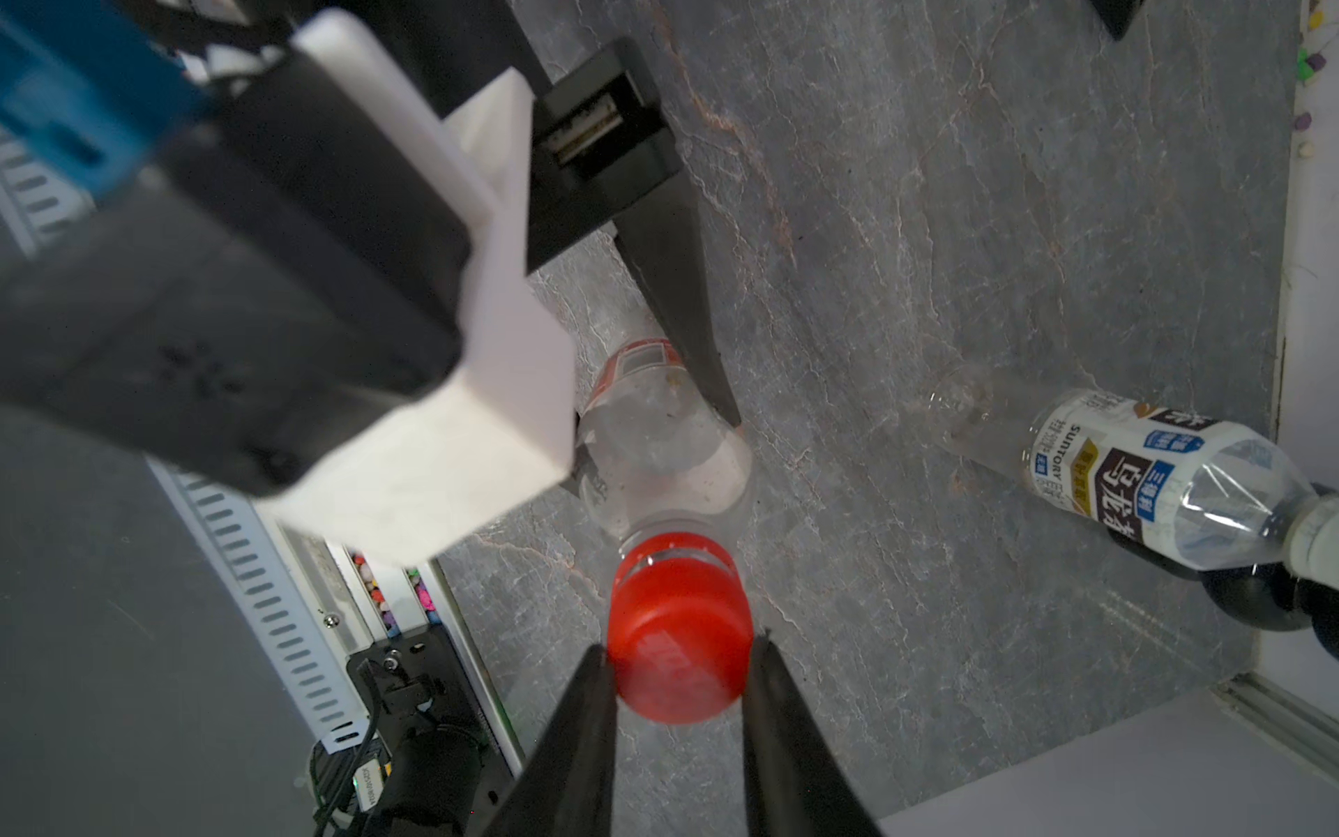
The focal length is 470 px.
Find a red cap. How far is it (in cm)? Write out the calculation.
Pixel: (681, 620)
Opposite edges: (609, 622), (753, 634)
Size in the image = sqrt((753 - 609)^2 + (634 - 622)^2) = 144 px
True size ≈ 2.8 cm
Depth = focal length * true size / size in the image = 470 * 2.8 / 144 = 9.1 cm
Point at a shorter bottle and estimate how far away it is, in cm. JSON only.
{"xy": [1183, 480], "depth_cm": 19.8}
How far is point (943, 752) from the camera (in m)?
0.451
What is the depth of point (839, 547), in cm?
38.2
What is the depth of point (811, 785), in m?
0.064
